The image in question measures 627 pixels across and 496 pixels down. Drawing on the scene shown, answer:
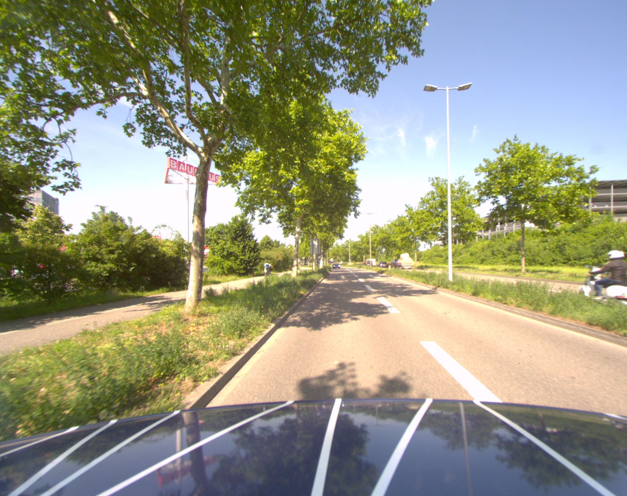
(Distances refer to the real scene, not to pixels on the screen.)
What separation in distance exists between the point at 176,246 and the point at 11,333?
11.2 meters

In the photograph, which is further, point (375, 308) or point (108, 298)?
point (108, 298)

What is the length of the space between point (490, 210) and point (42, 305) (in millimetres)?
29111

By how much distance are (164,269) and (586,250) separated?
38.2 m

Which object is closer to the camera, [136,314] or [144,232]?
[136,314]

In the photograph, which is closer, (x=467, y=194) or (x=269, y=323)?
(x=269, y=323)

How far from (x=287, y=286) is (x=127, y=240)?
7.88 m

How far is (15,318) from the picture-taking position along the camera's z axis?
28.7 ft

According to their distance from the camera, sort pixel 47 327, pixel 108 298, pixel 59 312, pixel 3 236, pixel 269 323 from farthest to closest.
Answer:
pixel 108 298 → pixel 59 312 → pixel 3 236 → pixel 47 327 → pixel 269 323

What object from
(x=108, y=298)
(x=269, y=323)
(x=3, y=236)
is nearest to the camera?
(x=269, y=323)

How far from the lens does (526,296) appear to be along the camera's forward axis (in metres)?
6.53

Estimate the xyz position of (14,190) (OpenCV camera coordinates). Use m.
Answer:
(-7.50, -1.41, 7.74)

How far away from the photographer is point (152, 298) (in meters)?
13.6

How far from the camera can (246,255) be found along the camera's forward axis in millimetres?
28944

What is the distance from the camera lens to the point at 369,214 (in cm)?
4778

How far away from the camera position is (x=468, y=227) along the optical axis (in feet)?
103

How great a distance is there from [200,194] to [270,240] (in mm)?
68436

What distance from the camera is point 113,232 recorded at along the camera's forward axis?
14.0m

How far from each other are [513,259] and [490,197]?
2088cm

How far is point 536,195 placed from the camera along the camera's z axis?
17.2m

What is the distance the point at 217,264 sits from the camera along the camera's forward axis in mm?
26468

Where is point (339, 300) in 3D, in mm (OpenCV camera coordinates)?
(1135, 2195, 11026)

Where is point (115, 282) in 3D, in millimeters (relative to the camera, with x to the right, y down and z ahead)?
(-9302, 1669, 13747)
